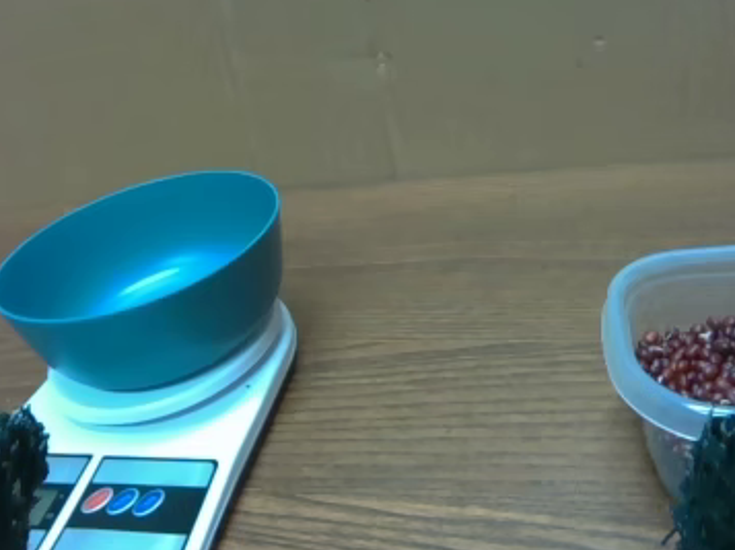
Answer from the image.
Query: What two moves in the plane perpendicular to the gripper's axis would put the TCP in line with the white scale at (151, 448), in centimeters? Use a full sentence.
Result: Aligning the claw with the white scale at (151, 448) in the gripper's own frame takes 11.6cm to the left and 18.8cm down.
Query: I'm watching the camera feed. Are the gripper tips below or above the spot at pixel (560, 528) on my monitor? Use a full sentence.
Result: The gripper tips appear above the spot at pixel (560, 528) in the photo.
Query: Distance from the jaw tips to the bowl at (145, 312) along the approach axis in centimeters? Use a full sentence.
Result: Moving straight along its axis, the tool tip reaches the level of the bowl at (145, 312) after 19.7cm.
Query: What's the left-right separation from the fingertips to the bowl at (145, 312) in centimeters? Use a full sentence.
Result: The arm's lateral step to align the jaws with the bowl at (145, 312) is 11.0cm to the left.
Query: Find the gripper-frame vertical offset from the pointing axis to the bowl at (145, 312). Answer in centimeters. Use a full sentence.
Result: In the gripper's frame, the vertical correction needed to align with the bowl at (145, 312) is 10.8cm down.
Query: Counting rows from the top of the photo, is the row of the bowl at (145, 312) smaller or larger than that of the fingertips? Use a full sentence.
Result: The row number is smaller for the bowl at (145, 312).
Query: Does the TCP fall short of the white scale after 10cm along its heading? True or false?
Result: true
